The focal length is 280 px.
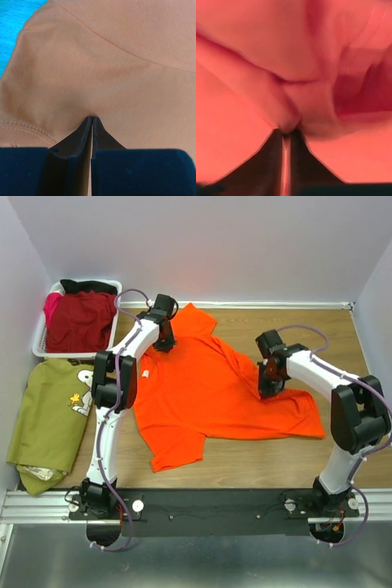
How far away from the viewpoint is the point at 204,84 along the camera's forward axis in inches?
6.66

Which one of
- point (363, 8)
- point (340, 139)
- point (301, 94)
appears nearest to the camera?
point (363, 8)

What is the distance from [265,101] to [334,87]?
39 mm

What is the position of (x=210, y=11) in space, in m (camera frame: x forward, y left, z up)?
(0.139, 0.041, 0.043)

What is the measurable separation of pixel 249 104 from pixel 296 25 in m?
0.06

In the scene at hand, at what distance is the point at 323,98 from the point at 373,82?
0.03 m

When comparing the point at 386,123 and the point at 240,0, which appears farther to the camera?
the point at 386,123

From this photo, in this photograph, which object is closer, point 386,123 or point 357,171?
point 386,123

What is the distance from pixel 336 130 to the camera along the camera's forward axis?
168 mm

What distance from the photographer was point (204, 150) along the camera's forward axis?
203mm

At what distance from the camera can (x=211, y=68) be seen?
15.9 cm

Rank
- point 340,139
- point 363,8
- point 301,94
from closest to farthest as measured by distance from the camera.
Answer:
point 363,8, point 301,94, point 340,139

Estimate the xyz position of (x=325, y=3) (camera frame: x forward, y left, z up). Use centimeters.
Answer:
(13.4, -1.5, 4.5)

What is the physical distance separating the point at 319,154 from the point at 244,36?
0.09m

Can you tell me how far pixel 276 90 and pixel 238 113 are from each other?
39 millimetres

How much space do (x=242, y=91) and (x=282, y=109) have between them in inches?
1.00

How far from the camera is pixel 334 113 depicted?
6.23 inches

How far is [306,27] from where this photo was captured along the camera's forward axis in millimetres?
140

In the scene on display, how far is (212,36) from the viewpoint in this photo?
146 mm

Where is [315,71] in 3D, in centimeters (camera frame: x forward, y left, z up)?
(15.0, -1.1, 1.4)

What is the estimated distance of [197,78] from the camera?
167mm

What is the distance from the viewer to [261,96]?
158 mm

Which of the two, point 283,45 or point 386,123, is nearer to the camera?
point 283,45
